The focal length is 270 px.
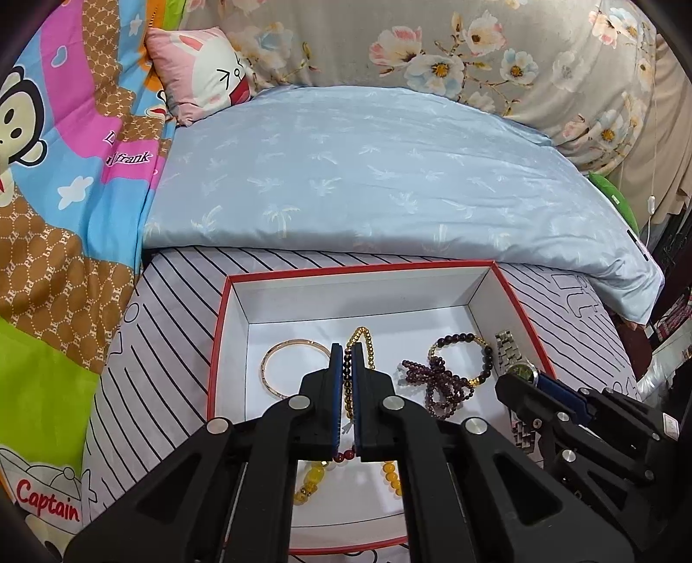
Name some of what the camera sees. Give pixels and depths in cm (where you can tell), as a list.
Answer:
- light blue pillow (368,173): 35.7 cm
- gold bangle (283,351)
- gold bead necklace (366,342)
- silver watch (508,353)

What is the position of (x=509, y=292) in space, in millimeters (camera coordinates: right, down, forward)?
(138, 9, 195)

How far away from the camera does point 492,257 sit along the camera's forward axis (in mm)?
293

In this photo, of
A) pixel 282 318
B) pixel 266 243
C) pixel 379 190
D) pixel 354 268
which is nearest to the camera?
pixel 354 268

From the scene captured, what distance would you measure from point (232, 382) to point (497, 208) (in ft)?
1.281

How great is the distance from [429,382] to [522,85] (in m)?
1.124

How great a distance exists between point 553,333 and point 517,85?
99.8cm

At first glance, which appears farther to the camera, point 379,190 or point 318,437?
point 379,190

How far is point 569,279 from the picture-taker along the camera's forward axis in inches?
11.88

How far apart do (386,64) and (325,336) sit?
0.944 meters

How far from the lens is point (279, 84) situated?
2.467ft

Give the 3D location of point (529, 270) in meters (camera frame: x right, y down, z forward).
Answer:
(0.251, -0.014, 0.302)

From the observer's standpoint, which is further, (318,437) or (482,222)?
(482,222)

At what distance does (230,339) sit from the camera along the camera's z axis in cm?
17.4

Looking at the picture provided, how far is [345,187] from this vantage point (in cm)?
32.7

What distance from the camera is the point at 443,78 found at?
2.355 feet

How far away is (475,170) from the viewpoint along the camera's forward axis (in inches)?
16.55

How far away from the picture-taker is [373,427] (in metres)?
0.070
